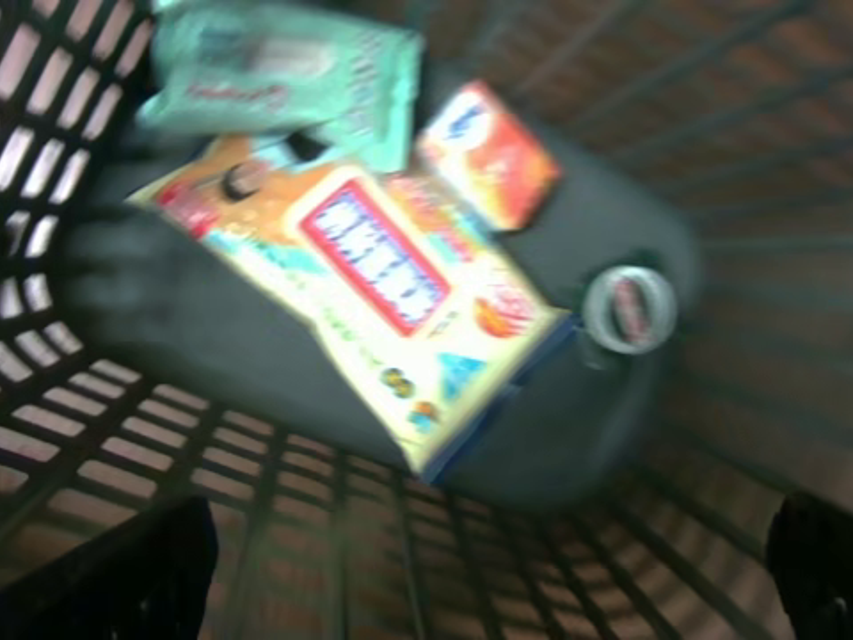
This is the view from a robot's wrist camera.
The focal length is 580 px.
Would a person facing the camera need to reach to their right to get the basket at pixel (x=832, y=123)? Answer: no
Ignoring the half of the frame that the part of the basket at pixel (x=832, y=123) is missing from, which half remains to look at, left or right? Answer: right
